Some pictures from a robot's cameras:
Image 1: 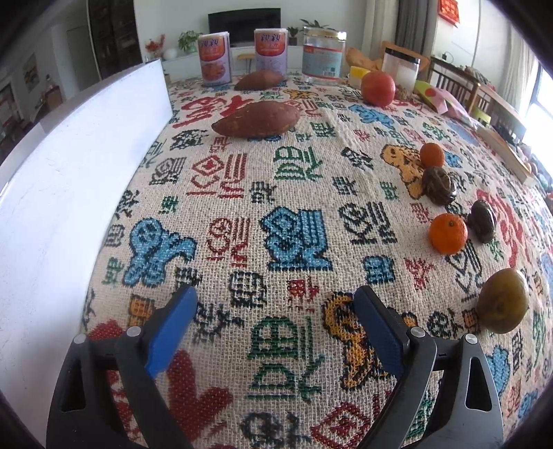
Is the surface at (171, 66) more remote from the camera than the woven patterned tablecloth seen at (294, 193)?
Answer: Yes
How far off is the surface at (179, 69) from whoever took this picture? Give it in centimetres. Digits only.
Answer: 191.1
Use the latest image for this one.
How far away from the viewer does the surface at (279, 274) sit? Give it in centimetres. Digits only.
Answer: 12.4
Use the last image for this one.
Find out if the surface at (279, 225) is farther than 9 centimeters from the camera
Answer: Yes
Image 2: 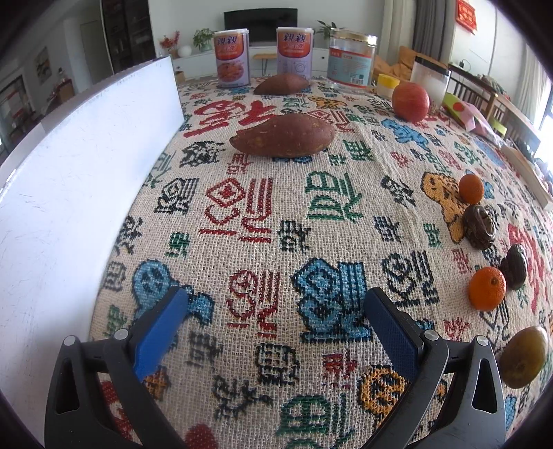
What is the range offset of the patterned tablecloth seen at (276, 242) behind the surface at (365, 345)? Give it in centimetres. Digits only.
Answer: 4.0
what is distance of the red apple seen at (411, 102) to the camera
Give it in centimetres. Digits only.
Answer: 22.5
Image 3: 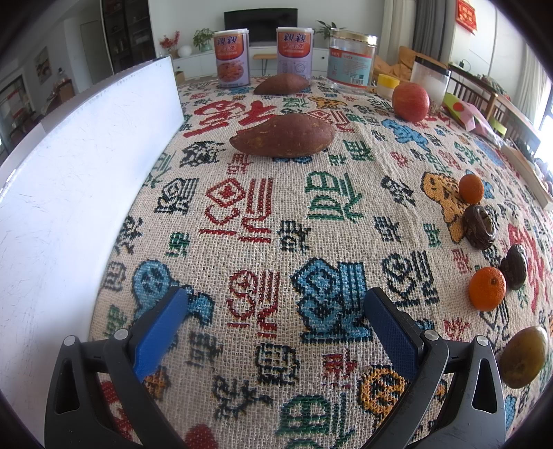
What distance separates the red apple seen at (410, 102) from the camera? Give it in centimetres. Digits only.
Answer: 22.6
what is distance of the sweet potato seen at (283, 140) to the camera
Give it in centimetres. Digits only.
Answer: 16.4
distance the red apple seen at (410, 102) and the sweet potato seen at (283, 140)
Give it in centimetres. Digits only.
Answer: 23.3
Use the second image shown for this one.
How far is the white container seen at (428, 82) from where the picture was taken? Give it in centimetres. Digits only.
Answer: 26.5
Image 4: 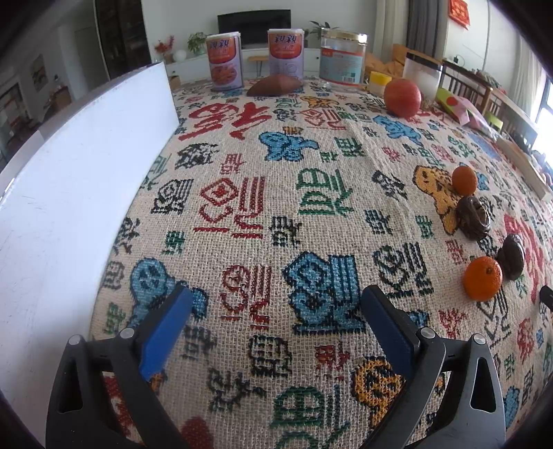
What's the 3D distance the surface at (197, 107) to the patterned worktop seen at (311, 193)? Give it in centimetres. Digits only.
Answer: 26.1
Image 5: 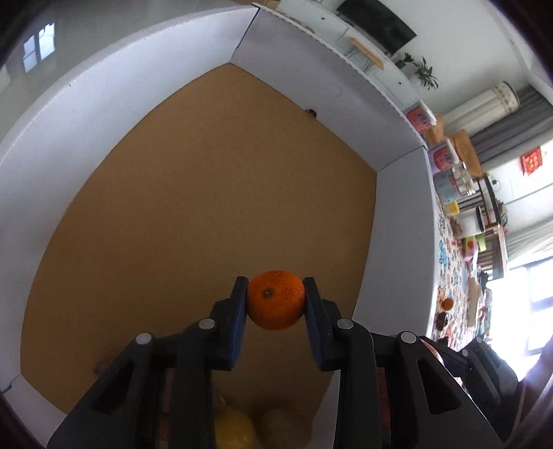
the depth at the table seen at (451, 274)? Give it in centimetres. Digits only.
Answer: 42.6
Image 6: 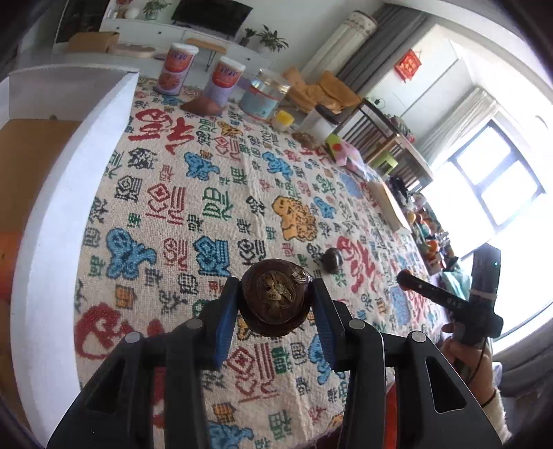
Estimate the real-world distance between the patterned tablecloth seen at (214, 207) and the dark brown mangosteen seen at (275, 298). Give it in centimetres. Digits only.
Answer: 20.1
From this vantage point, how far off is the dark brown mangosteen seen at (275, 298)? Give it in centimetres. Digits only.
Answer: 11.0
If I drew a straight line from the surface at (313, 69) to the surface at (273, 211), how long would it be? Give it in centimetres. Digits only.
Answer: 275.7
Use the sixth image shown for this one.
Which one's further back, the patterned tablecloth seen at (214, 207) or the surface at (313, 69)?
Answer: surface at (313, 69)
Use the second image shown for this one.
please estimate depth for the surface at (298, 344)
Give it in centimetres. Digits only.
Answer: 9.6
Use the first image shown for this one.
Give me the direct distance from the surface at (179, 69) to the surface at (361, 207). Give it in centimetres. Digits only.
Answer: 290.8
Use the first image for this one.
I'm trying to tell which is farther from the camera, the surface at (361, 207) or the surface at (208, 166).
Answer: surface at (208, 166)
